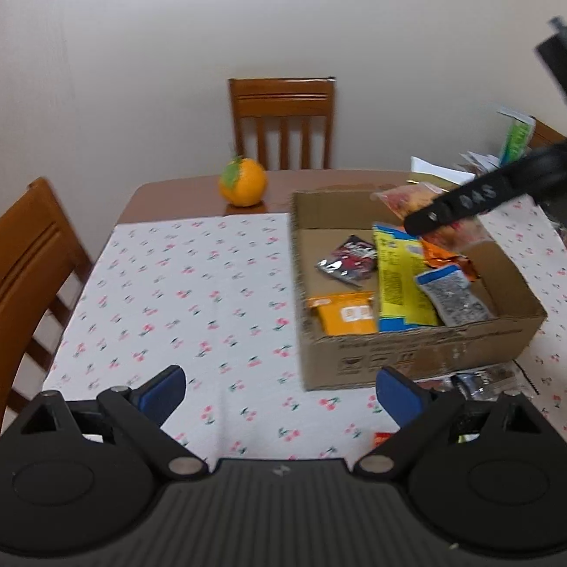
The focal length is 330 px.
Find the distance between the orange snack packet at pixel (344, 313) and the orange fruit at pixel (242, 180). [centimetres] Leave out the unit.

29.6

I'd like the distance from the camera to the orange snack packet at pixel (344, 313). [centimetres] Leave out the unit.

29.7

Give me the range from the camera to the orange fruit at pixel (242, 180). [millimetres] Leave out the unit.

485

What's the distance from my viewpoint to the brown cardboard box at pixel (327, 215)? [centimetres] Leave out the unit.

43.8

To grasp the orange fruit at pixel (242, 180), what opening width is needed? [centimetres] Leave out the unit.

7.5

